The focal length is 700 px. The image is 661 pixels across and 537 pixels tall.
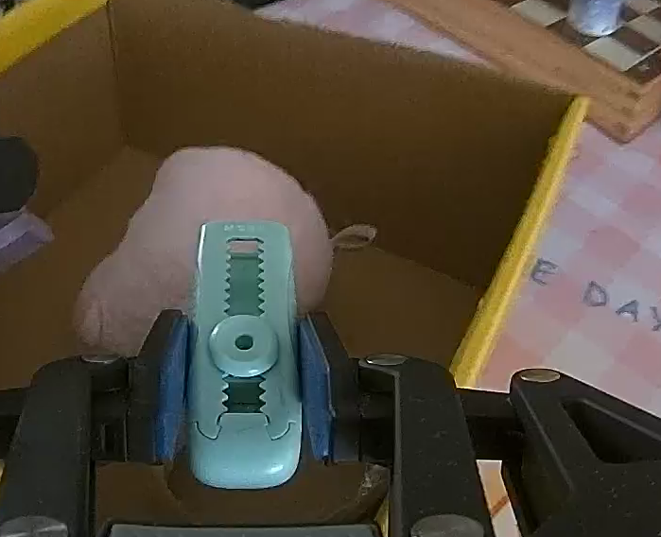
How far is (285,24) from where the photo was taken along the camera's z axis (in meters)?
0.28

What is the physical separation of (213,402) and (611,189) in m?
0.34

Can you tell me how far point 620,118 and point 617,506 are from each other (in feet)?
1.31

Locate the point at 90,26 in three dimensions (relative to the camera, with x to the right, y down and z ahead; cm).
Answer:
(-11.7, -11.7, 31.8)

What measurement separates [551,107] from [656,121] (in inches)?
9.46

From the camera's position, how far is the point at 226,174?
0.26m

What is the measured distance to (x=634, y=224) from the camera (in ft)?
1.23

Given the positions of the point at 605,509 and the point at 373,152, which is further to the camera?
the point at 373,152

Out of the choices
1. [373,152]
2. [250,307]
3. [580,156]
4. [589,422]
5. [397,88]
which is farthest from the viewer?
[580,156]

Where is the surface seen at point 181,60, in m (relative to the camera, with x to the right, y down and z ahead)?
(-0.071, -0.099, 0.323)

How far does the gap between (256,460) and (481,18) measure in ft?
1.37

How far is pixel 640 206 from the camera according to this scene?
38.4cm

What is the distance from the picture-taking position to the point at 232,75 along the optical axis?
1.028 feet

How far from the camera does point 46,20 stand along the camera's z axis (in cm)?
28.8

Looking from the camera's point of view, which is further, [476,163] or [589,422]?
[476,163]

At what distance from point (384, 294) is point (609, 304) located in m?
0.12

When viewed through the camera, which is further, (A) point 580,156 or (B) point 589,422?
(A) point 580,156

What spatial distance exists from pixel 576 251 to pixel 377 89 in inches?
5.90

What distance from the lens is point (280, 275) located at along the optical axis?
127 mm

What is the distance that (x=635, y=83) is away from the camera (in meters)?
0.39

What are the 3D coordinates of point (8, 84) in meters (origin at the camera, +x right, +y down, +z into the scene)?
(-0.143, -0.080, 0.284)

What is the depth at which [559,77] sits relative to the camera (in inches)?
17.04

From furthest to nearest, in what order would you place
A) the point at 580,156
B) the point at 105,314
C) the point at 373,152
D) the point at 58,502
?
1. the point at 580,156
2. the point at 373,152
3. the point at 105,314
4. the point at 58,502
